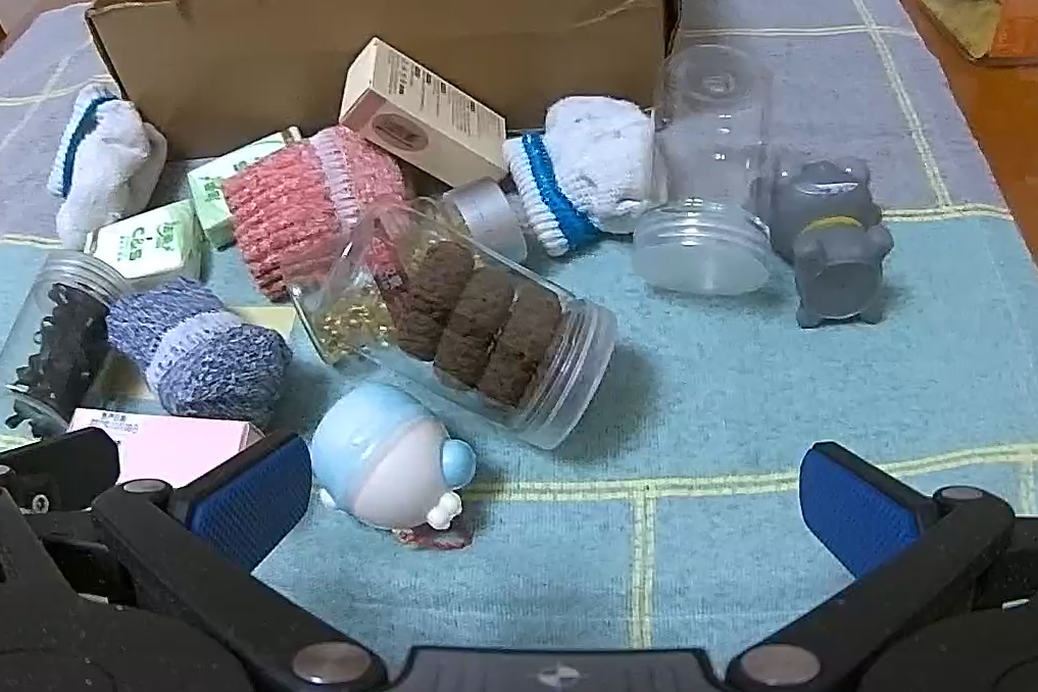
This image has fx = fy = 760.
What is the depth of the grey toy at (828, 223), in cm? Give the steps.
Actual size ≈ 6.4 cm
Edges: (822, 160), (839, 320)
Size in the image = √((839 − 822)² + (320 − 160)²) = 161 px
Distance from the camera = focal length × actual size / size in the image = 760 × 6.4 / 161 = 30.2 cm
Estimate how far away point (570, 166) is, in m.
0.32
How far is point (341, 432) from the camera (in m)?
0.23
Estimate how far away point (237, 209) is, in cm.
31.3
